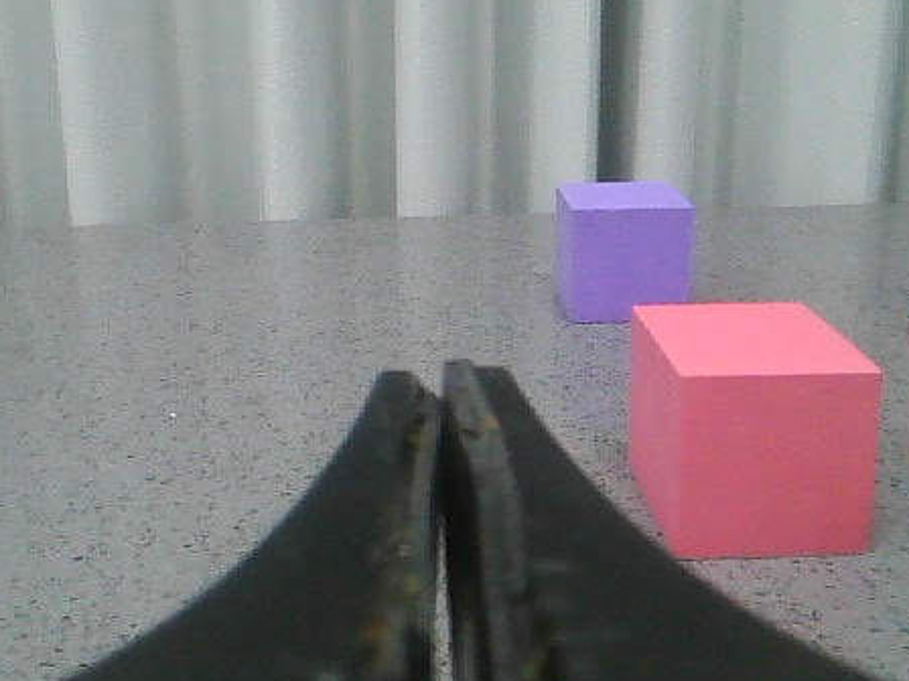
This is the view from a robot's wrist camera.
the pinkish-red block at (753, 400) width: 8.0 cm
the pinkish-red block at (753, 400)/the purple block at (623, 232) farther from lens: The purple block
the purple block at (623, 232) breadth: 6.7 cm
